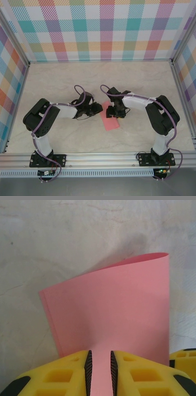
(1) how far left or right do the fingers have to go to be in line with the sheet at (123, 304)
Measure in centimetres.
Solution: right: 1.4
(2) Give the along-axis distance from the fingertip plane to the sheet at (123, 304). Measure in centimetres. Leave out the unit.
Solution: 2.4
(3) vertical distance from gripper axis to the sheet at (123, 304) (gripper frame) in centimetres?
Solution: up: 2.2
